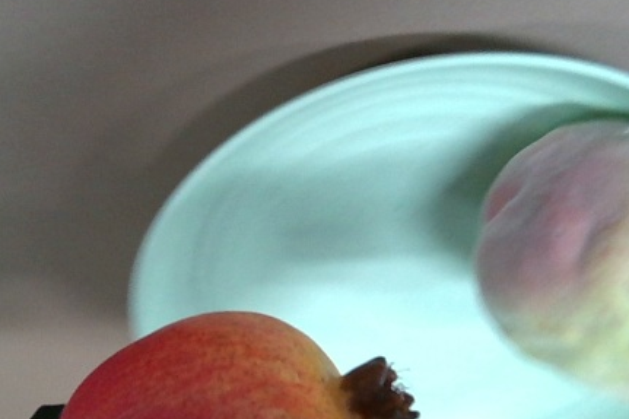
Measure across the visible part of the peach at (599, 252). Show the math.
Physical span: about 7.6 cm
Endpoints: (599, 121), (599, 387)
Span in the image = 387 - 121 = 266 px
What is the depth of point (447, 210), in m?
0.211
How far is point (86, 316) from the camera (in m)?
0.257
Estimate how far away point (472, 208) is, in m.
0.209
